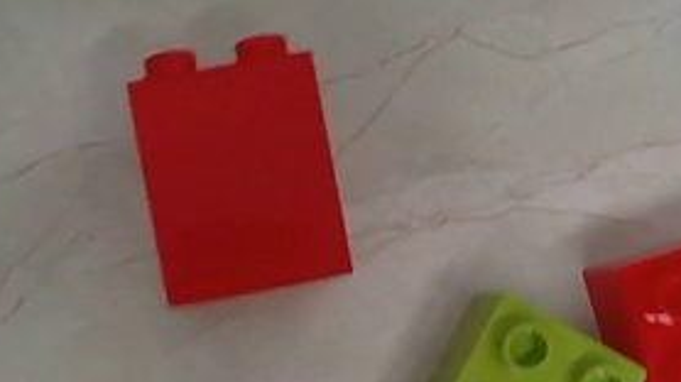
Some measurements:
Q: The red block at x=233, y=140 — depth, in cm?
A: 16.0
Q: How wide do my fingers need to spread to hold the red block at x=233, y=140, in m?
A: 0.031
